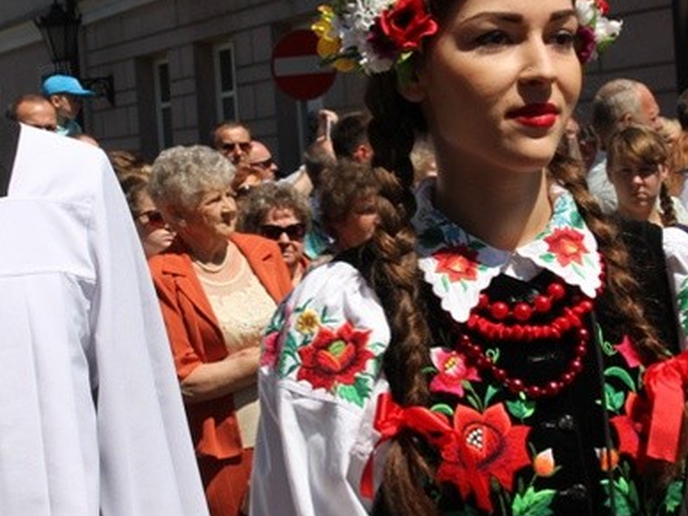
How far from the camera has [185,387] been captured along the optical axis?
4.89 meters

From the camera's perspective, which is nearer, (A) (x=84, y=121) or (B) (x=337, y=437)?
(B) (x=337, y=437)

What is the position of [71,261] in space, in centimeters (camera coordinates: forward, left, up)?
(268, 45, -1)

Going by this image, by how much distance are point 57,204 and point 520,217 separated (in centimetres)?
76

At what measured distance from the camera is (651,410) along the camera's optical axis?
2381mm

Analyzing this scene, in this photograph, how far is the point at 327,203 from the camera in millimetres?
5443

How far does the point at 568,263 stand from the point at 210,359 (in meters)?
2.63

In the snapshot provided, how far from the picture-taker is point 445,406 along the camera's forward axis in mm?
2389

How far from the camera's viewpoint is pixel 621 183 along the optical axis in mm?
5891

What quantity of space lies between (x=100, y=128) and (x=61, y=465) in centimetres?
2108

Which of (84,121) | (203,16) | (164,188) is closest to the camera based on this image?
(164,188)

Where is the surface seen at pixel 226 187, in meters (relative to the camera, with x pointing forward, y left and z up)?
(5.21, 0.38, 0.23)

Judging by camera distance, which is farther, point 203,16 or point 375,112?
point 203,16

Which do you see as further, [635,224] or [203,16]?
[203,16]

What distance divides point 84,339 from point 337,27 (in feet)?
2.17

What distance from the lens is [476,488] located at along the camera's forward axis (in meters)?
2.35

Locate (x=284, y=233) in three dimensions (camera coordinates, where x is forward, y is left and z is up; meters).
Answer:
(6.61, 0.24, 0.10)

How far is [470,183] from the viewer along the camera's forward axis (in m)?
2.54

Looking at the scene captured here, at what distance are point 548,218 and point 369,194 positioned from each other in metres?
0.34

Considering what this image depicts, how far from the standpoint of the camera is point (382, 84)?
2.63 m

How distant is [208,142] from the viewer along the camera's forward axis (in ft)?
64.6

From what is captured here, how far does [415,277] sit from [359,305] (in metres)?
0.10

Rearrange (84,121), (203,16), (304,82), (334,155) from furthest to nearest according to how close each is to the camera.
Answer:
(84,121), (203,16), (304,82), (334,155)
